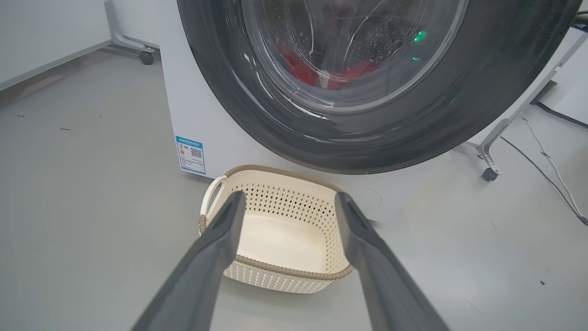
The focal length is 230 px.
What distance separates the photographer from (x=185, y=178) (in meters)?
0.62

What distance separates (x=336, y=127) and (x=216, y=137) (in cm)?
27.1

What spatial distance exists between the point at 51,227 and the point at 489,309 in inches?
40.78

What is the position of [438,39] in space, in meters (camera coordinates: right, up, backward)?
(0.215, 0.208, -0.327)

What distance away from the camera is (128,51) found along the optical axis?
1.04 metres

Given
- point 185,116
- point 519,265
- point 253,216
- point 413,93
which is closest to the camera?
point 413,93

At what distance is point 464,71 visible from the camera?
12.47 inches

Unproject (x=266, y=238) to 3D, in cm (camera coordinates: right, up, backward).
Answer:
(-6.9, -14.8, -54.6)

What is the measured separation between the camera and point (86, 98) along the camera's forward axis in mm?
772

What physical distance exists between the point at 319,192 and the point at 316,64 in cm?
27.7

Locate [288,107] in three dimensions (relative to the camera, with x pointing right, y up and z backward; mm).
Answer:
(-11, 124, -400)

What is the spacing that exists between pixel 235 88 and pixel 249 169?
0.570 feet

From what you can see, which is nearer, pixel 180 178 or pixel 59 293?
pixel 59 293

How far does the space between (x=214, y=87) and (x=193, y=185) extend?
0.32 metres

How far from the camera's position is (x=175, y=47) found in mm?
387

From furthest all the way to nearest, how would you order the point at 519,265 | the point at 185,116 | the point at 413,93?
the point at 519,265 → the point at 185,116 → the point at 413,93

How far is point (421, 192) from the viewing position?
82.4 centimetres

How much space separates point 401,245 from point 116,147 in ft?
2.85

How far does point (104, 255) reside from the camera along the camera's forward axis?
433mm

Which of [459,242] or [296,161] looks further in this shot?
[459,242]

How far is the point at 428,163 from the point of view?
0.47 metres

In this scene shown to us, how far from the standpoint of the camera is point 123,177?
576 millimetres

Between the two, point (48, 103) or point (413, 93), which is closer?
point (413, 93)
